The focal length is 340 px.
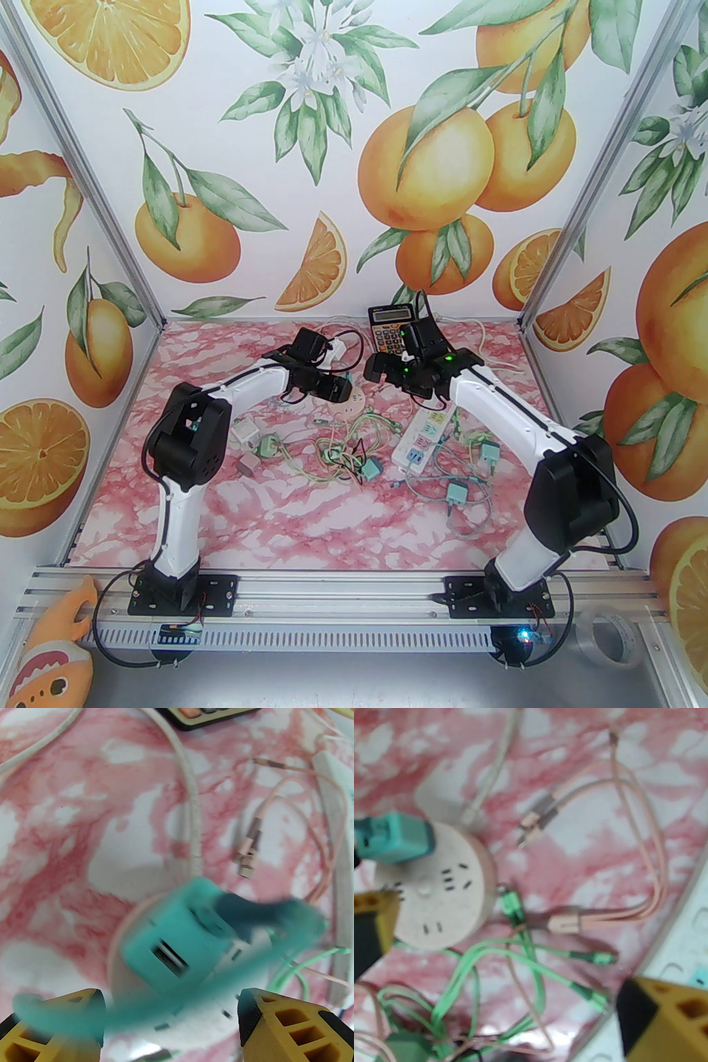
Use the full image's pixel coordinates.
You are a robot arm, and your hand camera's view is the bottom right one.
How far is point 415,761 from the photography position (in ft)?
0.892

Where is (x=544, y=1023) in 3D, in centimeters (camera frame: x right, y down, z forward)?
(1.5, 11.5, 26.0)

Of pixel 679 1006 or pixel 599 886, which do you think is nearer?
pixel 679 1006

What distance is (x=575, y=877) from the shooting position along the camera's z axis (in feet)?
0.811

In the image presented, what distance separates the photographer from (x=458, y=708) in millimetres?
259

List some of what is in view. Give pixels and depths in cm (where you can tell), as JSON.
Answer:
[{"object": "teal plug", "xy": [395, 839], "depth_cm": 19.7}, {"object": "round pink socket", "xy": [440, 896], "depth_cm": 24.2}, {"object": "pink charging cable", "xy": [566, 925]}]

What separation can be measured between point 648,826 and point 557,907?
0.092 metres

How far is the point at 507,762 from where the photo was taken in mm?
253

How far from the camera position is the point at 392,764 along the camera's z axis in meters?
0.278

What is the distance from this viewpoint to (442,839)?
23.9 cm

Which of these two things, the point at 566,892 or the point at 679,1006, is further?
the point at 566,892

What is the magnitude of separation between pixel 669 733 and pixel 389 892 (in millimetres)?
234

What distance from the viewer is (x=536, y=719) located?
0.244 meters

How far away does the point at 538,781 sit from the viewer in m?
0.248

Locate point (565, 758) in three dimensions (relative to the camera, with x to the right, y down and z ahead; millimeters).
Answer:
(29, -95, 242)

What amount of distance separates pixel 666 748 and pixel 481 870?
0.168 metres

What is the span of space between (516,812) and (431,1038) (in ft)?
0.730
